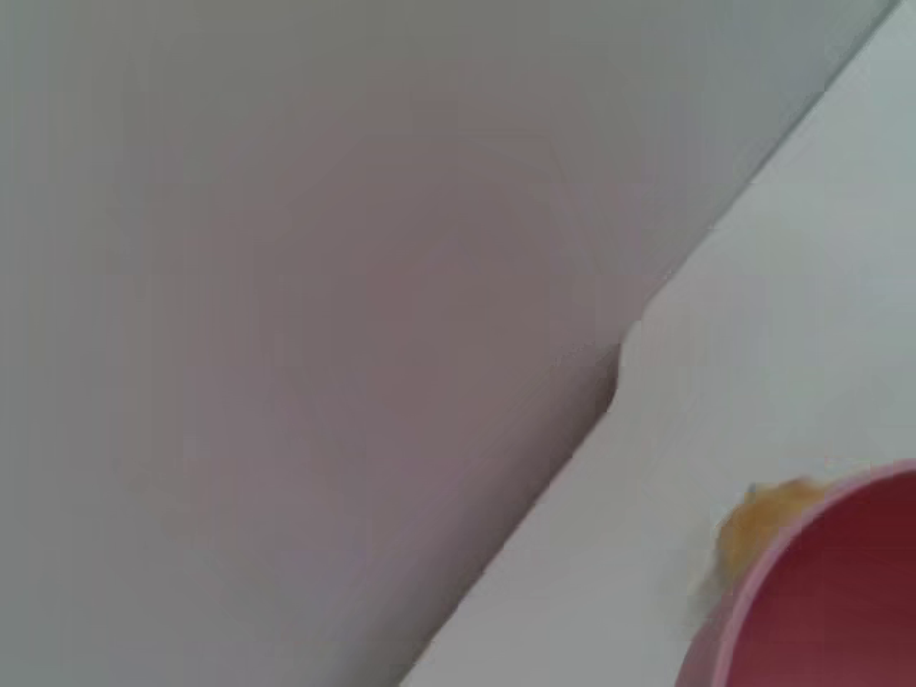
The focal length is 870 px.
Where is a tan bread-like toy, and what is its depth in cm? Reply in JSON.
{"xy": [767, 508], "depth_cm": 35.1}
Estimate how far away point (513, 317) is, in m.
0.462
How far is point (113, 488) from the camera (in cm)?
33.0
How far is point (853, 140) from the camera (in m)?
0.571
